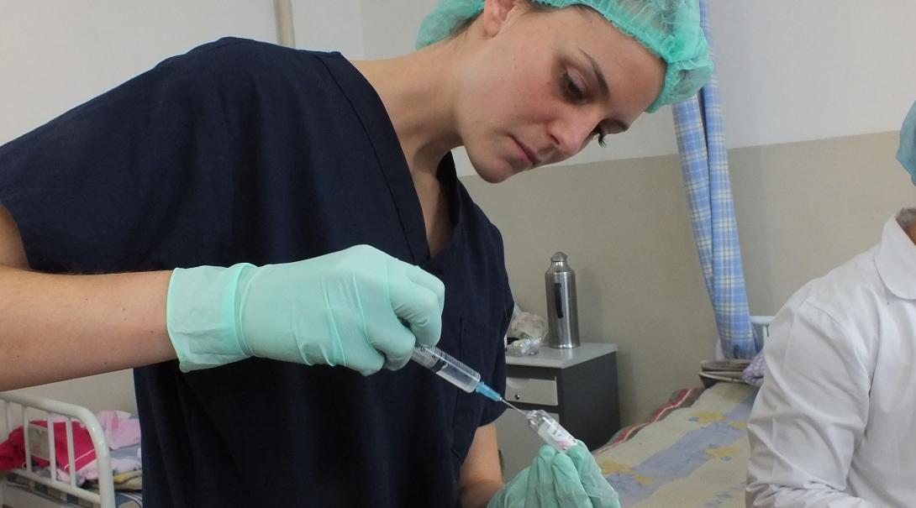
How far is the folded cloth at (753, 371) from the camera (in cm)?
221.3
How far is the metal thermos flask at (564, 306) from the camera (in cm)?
270.7
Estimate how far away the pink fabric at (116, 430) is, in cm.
224.0
